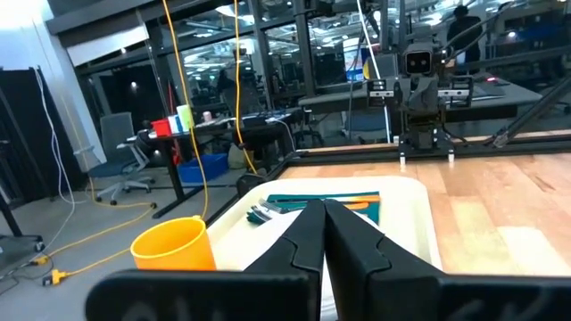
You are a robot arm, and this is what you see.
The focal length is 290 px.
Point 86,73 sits 4.057 m from the camera.
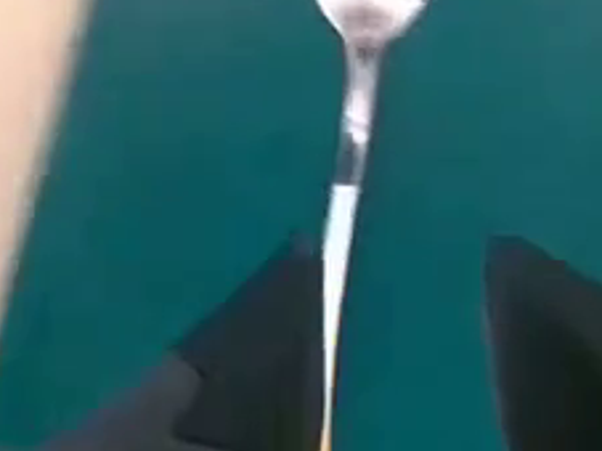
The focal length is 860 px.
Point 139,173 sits 0.157 m from the camera.
